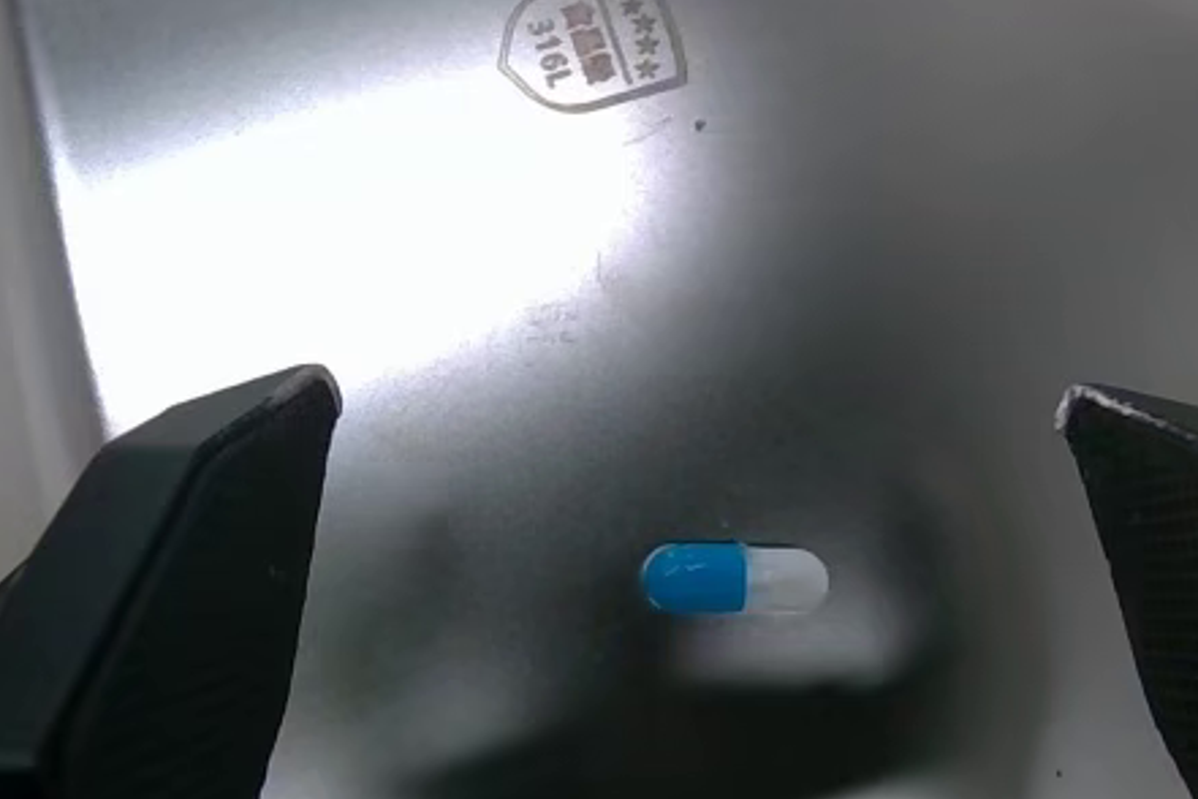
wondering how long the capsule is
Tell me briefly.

close to 0.021 metres

